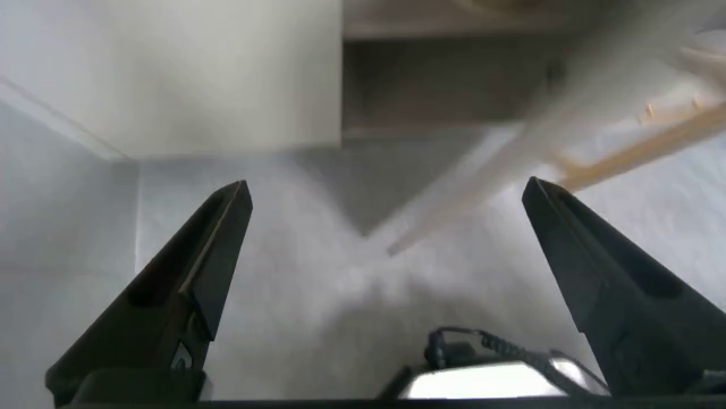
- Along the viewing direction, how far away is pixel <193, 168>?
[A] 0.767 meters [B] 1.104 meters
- A
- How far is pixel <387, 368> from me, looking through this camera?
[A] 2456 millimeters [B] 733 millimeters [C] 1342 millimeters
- B
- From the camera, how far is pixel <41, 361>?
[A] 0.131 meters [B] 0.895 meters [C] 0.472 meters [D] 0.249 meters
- C
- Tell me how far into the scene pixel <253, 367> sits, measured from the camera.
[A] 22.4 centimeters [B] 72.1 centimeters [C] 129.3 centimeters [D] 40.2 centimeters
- B
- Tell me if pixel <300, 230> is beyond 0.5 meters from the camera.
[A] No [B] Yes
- B
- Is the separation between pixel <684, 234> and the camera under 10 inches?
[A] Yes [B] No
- B
